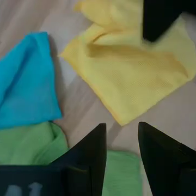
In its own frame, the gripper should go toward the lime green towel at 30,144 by 4.8 inches left and 3.8 inches down.
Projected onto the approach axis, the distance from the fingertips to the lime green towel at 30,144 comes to 5.0 inches.
